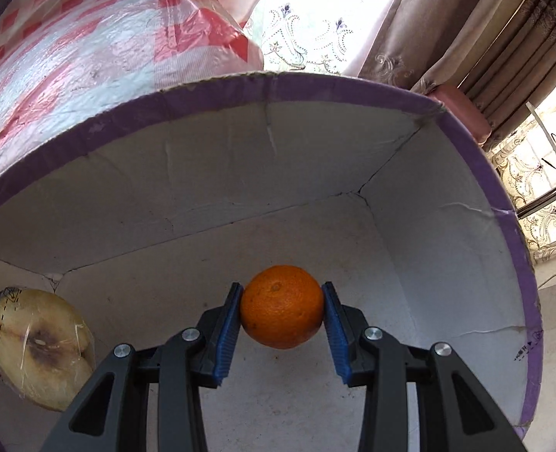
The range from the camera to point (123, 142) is 74 mm.
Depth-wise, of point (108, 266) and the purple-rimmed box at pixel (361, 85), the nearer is the purple-rimmed box at pixel (361, 85).
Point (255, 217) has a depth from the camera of 179 mm.
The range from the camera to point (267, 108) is 90 mm.
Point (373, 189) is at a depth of 184 mm.
